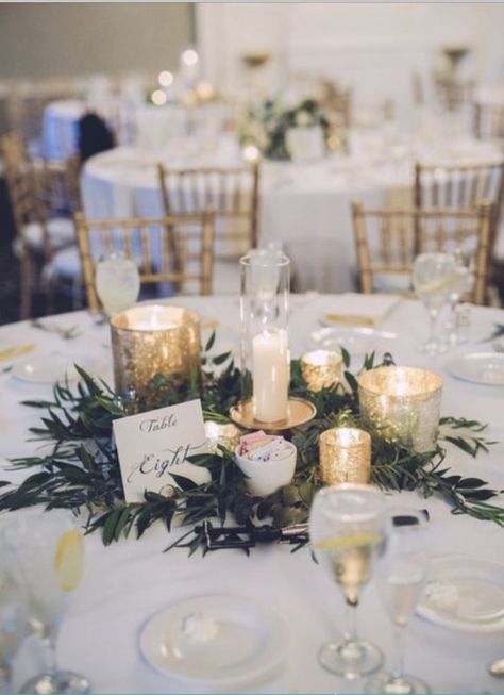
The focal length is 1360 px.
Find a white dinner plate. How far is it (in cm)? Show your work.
Location: (219, 650)
Edges: (139, 641), (286, 641)
Size in the image = 286 - 139 = 147 px
Actual size: about 15.7 cm
Distance from the camera = focal length * actual size / size in the image = 1360 * 15.7 / 147 = 145.3 cm
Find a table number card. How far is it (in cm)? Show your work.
Location: (160, 448)
Edges: (122, 482), (201, 410)
Size in the image = sqrt((201 - 122)^2 + (482 - 410)^2) = 107 px
Actual size: about 13.5 cm
Distance from the camera = focal length * actual size / size in the image = 1360 * 13.5 / 107 = 171.6 cm
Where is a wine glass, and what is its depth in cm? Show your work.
Location: (348, 564)
Edges: (348, 483), (350, 677)
Size in the image = sqrt((350 - 348)^2 + (677 - 483)^2) = 194 px
Actual size: about 19.9 cm
Distance from the camera = focal length * actual size / size in the image = 1360 * 19.9 / 194 = 139.5 cm
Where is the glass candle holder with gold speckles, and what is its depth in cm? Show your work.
Location: (153, 345)
Edges: (114, 368), (199, 318)
Size in the image = sqrt((199 - 114)^2 + (368 - 318)^2) = 99 px
Actual size: about 14.3 cm
Distance from the camera = focal length * actual size / size in the image = 1360 * 14.3 / 99 = 196.4 cm
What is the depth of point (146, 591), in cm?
155.2
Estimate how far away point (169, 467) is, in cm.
171.8
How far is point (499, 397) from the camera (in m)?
2.056
